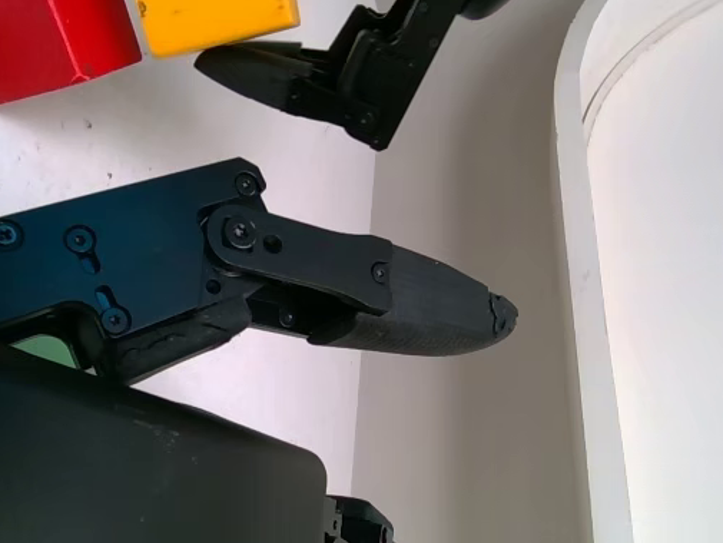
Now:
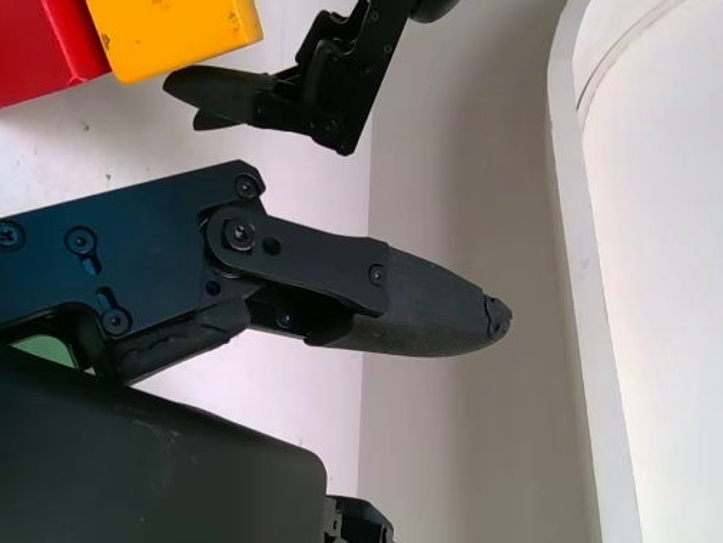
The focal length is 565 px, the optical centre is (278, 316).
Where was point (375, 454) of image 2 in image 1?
[370, 461]
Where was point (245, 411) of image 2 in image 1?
[240, 414]
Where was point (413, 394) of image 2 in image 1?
[410, 402]
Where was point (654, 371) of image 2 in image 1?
[653, 386]
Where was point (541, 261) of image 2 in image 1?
[543, 272]
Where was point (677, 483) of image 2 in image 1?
[672, 499]
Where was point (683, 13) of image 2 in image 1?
[691, 29]
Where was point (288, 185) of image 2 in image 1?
[291, 185]
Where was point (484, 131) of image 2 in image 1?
[489, 140]
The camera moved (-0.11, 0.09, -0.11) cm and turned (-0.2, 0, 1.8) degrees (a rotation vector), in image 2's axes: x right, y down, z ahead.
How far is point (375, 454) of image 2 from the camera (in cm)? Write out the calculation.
In image 1: (370, 461)
Lens distortion: small
With the camera's turn undone = (370, 461) rotated by (0.2, 0, -1.8) degrees = (374, 456)
Parallax in y = 456 - 454 = 2 px, too small to triangulate
Depth ≈ 84.1 cm
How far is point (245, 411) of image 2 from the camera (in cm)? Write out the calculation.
In image 1: (240, 414)
Lens distortion: small
With the camera's turn undone = (240, 414) rotated by (0.2, 0, -1.8) degrees = (243, 413)
Parallax in x = 243 - 245 = -2 px, too small to triangulate
Depth ≈ 42.7 cm
